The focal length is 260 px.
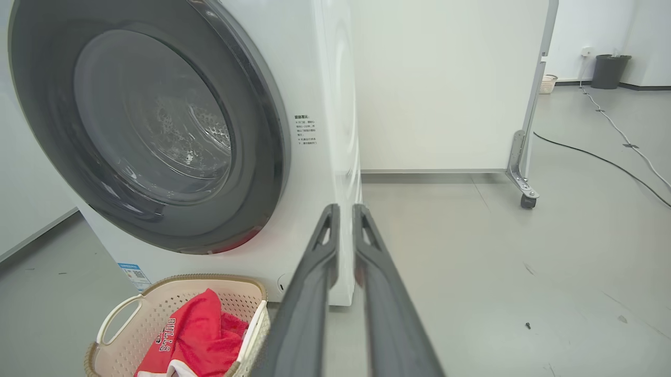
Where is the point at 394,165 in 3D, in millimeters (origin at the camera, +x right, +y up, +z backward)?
(253, 85, -1044)

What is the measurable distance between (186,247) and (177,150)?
17.4 centimetres

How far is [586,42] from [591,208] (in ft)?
8.15

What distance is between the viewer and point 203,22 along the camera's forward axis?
0.934ft

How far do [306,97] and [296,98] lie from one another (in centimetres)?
1.3

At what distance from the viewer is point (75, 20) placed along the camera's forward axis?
291 mm

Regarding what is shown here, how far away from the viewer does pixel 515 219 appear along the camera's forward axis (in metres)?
0.80

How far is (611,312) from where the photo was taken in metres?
0.50

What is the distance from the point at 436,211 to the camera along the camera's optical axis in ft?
2.89

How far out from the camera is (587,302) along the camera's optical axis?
1.731 ft

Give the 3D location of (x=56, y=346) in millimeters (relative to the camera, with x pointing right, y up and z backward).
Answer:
(-661, -389, -578)

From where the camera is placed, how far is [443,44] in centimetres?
79.7

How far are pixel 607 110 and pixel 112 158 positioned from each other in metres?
2.56

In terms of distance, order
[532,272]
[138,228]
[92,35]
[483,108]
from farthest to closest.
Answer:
[483,108]
[532,272]
[138,228]
[92,35]

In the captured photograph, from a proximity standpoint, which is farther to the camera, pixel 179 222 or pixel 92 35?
pixel 179 222

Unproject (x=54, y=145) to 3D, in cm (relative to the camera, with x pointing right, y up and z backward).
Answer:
(-40.0, 5.9, -35.6)

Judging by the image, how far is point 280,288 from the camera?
561 mm

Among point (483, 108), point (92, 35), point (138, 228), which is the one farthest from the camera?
point (483, 108)

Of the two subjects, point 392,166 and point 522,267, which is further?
point 392,166

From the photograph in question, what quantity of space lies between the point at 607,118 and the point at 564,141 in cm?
58.4

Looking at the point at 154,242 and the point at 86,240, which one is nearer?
the point at 154,242

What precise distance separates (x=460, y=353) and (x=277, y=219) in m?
0.43

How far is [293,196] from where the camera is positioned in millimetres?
433
